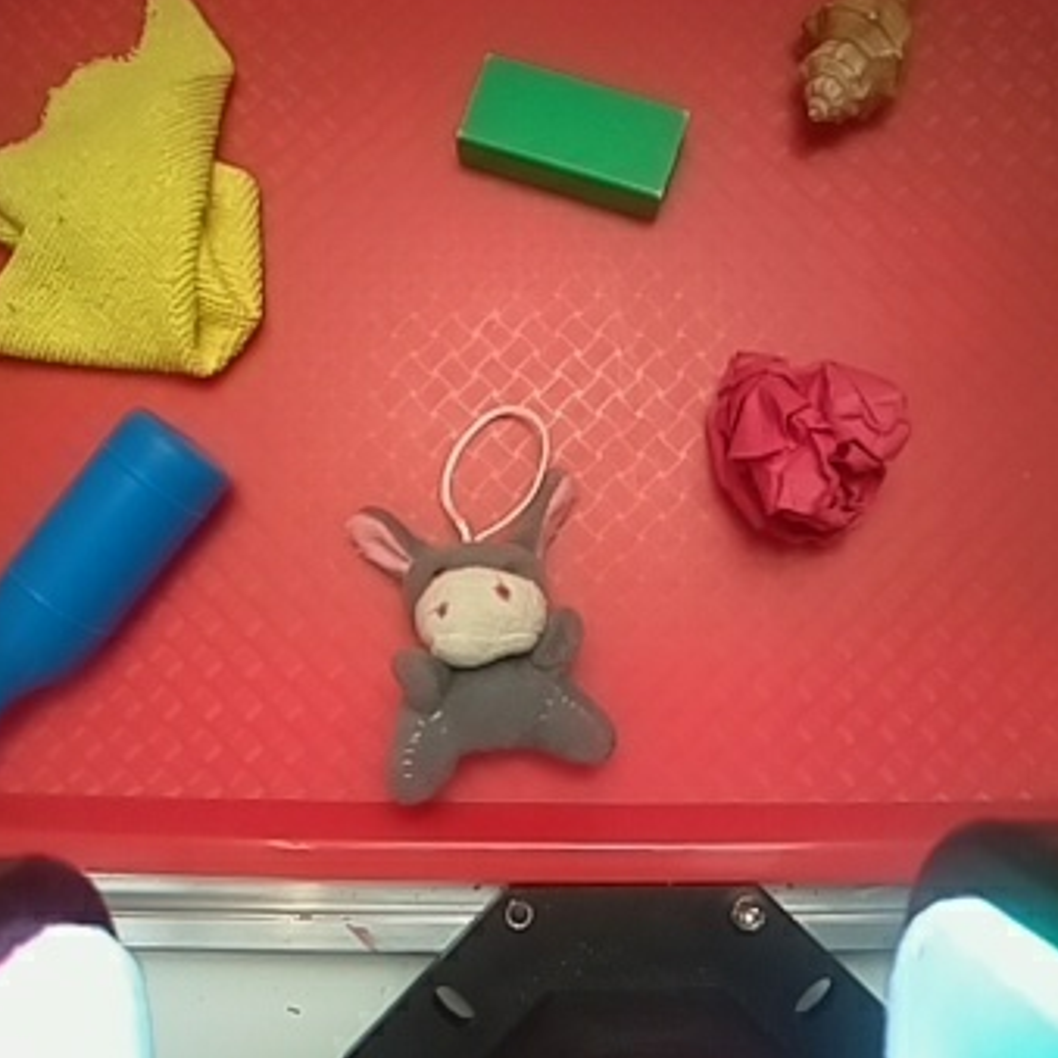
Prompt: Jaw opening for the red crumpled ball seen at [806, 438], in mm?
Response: ~52 millimeters

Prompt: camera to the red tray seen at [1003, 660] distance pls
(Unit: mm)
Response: ~304 millimeters

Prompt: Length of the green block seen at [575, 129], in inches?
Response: ~2.6 inches

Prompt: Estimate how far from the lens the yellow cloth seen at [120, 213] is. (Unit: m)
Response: ~0.310 meters

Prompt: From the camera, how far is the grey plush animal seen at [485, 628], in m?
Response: ~0.285 meters

